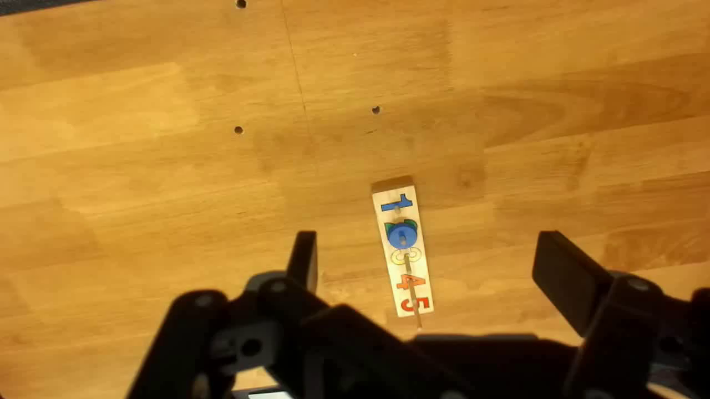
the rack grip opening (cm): 5
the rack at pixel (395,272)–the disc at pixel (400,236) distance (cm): 7
